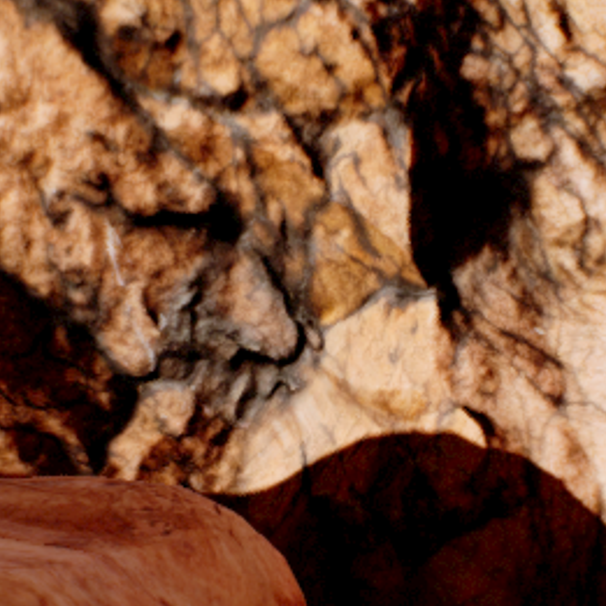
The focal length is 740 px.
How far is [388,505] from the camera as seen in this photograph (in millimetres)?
13500

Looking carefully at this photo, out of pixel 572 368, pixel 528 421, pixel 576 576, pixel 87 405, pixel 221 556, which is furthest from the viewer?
pixel 87 405

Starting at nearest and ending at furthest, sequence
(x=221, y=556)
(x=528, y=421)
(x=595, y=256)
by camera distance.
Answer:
(x=221, y=556) < (x=528, y=421) < (x=595, y=256)

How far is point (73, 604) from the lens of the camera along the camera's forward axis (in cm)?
326

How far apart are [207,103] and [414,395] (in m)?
6.99

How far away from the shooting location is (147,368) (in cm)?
1732

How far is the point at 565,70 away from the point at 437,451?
26.2 feet

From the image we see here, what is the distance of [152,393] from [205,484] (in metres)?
2.64

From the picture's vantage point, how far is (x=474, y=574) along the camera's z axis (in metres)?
11.4

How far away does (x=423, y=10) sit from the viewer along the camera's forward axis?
14.4 meters

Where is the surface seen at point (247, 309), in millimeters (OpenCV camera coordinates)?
(-1217, 248, 16842)

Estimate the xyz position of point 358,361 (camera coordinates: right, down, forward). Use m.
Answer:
(1.17, 1.27, 15.20)

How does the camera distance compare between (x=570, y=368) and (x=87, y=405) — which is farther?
(x=87, y=405)

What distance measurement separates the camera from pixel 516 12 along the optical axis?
15.2 m

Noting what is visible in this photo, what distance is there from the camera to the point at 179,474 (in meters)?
15.6

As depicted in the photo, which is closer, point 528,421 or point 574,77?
point 528,421

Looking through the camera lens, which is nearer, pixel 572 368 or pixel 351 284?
pixel 572 368

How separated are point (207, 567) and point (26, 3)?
513 inches

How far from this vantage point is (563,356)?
14.3 m

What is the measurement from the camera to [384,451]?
14007mm

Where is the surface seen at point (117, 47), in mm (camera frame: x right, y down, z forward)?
(-3567, -4850, 15279)

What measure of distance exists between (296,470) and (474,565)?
463 cm

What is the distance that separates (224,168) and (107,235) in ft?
10.4
